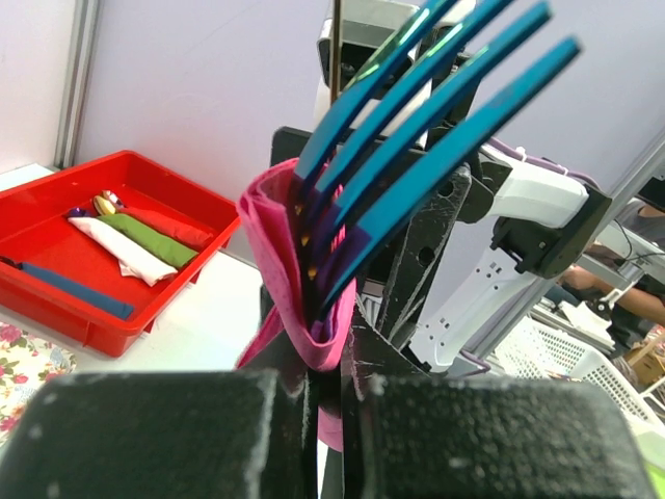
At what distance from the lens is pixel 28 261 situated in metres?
0.595

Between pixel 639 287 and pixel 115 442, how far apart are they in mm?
1444

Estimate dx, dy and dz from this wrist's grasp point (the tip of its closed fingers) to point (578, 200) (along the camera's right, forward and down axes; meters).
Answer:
(0.271, 0.298, -0.076)

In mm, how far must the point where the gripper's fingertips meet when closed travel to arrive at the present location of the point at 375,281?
98

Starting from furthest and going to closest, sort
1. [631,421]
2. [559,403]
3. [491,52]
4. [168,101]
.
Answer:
[631,421] → [168,101] → [491,52] → [559,403]

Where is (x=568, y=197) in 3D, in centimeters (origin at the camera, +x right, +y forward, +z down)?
(25.3, 43.8, -6.0)

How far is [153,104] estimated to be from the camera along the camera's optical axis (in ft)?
2.668

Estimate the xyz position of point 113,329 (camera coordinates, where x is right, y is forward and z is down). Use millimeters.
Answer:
(-270, 489, 93)

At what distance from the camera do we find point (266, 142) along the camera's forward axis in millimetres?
825

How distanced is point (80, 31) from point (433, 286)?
868mm

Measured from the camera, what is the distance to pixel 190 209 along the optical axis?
0.882 meters

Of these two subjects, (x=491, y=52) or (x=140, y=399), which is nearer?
(x=140, y=399)

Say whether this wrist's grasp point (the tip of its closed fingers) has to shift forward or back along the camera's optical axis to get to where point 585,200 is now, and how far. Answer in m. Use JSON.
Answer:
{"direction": "forward", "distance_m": 0.303}

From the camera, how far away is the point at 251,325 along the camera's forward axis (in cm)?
71.1

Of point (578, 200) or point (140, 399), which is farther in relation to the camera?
point (578, 200)

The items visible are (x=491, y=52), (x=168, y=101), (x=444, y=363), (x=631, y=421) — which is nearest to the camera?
(x=491, y=52)

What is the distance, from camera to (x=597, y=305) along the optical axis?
140.4 cm

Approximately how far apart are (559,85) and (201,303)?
0.739m

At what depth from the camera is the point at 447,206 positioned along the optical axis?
19.4cm

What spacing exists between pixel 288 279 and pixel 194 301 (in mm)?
656

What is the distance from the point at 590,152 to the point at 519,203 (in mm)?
490

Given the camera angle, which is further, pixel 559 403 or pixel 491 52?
pixel 491 52

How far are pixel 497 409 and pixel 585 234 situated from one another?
528mm

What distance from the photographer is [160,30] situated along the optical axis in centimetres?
75.2

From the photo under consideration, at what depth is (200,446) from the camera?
3.1 cm

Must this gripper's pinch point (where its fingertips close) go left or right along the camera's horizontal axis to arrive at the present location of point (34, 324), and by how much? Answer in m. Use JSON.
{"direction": "left", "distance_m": 0.389}

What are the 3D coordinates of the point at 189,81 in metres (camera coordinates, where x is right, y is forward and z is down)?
(-0.286, 0.788, -0.334)
